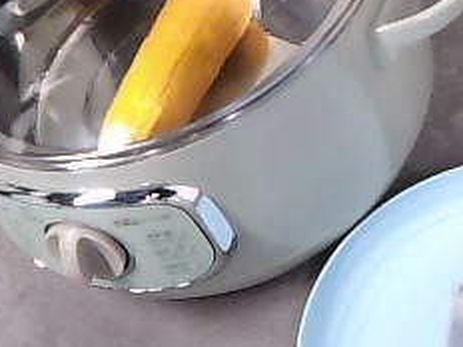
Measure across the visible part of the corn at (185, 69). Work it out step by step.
True size ~ 4.1 cm
Opposite edges: (142, 43), (211, 85)
Size in the image = sqrt((211 - 142)**2 + (85 - 43)**2) = 81 px
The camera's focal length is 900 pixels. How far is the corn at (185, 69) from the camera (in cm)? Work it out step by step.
Depth = focal length * true size / size in the image = 900 * 4.1 / 81 = 45.6 cm
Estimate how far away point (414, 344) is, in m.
0.407
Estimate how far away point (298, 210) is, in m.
0.399
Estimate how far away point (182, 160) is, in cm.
36.0
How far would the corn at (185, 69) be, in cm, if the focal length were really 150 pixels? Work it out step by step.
Depth = focal length * true size / size in the image = 150 * 4.1 / 81 = 7.6 cm
